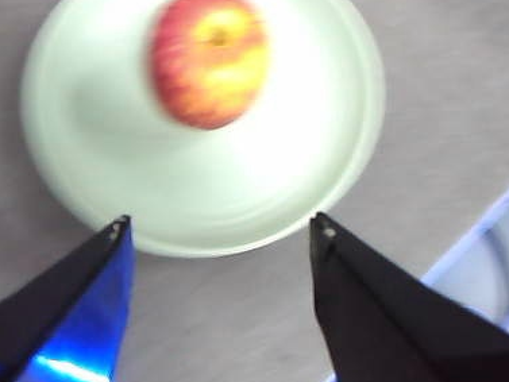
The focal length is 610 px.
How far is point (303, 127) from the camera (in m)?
0.366
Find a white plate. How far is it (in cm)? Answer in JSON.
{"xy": [228, 191], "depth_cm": 34.9}
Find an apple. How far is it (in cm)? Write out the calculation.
Pixel: (209, 42)
Edges: (150, 59), (268, 59)
Size in the image = 268 − 150 = 118 px
Actual size ≈ 6.4 cm
Depth = focal length × actual size / size in the image = 610 × 6.4 / 118 = 33.1 cm
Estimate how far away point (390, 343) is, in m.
0.087
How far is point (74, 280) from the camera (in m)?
0.099
